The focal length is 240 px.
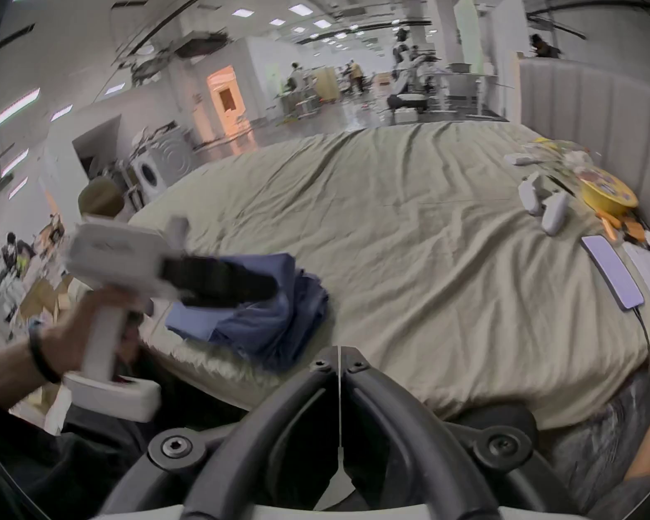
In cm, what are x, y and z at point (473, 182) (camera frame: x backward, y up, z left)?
(-45.4, 17.9, -34.4)

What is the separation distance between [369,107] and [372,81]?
1775 mm

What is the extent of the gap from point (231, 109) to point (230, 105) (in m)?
0.123

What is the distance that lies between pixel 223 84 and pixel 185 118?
1582 millimetres

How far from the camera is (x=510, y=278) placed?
0.261 metres

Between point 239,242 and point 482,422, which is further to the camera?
point 239,242

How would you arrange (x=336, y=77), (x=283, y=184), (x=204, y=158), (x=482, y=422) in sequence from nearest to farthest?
1. (x=482, y=422)
2. (x=283, y=184)
3. (x=204, y=158)
4. (x=336, y=77)

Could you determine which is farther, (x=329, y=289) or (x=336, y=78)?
(x=336, y=78)

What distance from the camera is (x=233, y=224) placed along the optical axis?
54.9 cm

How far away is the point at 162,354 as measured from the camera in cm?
31.4

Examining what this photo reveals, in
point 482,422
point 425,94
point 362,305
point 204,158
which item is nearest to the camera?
point 482,422

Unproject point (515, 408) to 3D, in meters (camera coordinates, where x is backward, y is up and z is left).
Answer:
(-0.160, -0.161, -0.196)

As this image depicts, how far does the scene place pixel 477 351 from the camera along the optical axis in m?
0.213

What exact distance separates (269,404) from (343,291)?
0.262 meters

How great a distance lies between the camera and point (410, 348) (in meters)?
0.242

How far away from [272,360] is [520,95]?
135.1cm

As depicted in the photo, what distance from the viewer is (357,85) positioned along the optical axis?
5418 millimetres

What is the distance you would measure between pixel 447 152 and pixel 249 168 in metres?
0.756

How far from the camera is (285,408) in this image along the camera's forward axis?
6.6 cm

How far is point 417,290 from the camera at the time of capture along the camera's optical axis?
29.5cm

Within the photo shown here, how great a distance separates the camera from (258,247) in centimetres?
45.0

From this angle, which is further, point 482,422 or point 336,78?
point 336,78

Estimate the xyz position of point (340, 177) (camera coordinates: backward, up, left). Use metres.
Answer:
(-0.606, 0.221, -0.039)
